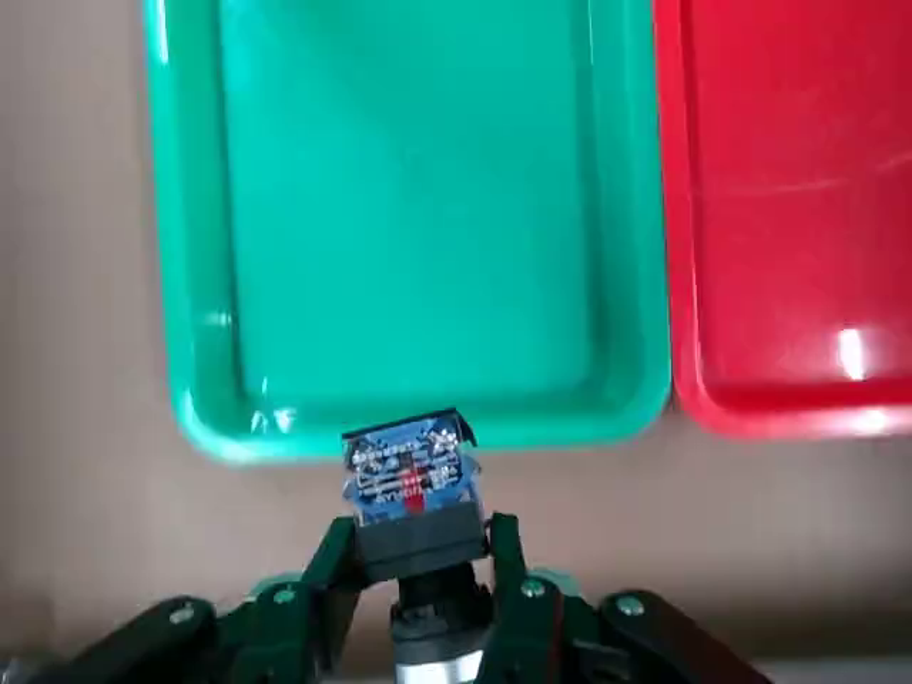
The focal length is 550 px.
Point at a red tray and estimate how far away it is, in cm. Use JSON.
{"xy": [787, 93], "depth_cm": 30.5}
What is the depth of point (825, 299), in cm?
30.7
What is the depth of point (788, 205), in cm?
30.6
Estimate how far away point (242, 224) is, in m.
0.319
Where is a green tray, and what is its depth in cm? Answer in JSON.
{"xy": [409, 195], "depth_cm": 31.5}
